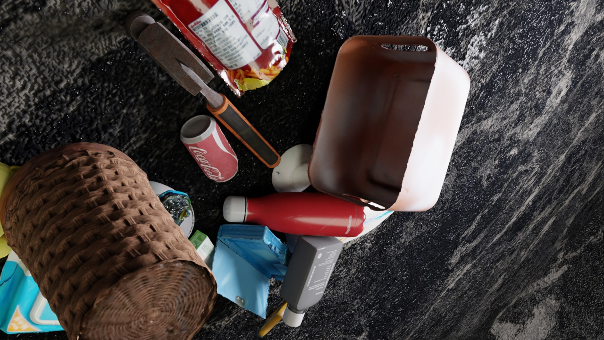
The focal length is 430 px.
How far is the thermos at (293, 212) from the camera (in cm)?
73.5
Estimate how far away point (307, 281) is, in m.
0.75
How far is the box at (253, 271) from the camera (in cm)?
76.3
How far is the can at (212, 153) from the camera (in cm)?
62.0
